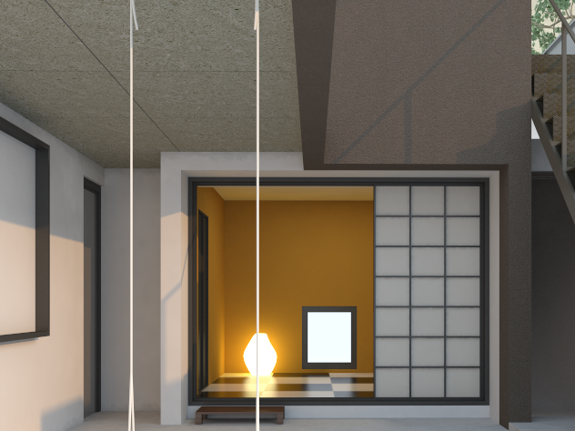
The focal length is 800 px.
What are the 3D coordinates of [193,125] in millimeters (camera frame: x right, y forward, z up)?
(-635, 5579, 606)

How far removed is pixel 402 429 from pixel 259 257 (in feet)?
13.1

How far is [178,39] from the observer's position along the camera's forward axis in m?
3.80

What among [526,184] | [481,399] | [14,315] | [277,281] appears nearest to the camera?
[14,315]

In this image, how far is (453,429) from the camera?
5.99m

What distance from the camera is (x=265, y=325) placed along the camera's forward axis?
9.53 meters

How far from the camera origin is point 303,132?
508cm

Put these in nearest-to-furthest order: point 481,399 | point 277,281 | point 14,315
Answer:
point 14,315, point 481,399, point 277,281

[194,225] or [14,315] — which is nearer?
[14,315]

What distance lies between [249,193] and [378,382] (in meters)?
3.09

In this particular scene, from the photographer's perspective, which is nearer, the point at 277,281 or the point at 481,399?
the point at 481,399

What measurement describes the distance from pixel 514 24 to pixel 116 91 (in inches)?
127

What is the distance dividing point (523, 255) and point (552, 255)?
0.55 meters

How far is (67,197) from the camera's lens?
628cm

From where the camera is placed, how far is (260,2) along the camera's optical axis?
3330 mm

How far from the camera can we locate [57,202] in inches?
238

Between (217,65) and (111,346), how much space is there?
3796mm

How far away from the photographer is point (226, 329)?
31.3ft

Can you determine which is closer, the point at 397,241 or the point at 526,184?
the point at 526,184

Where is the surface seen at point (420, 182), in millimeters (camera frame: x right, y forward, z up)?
(1138, 6874, 281)

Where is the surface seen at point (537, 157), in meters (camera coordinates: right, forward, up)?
(2.01, 6.47, 0.46)

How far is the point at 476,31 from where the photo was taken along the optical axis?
20.6 feet

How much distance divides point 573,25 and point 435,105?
3496mm
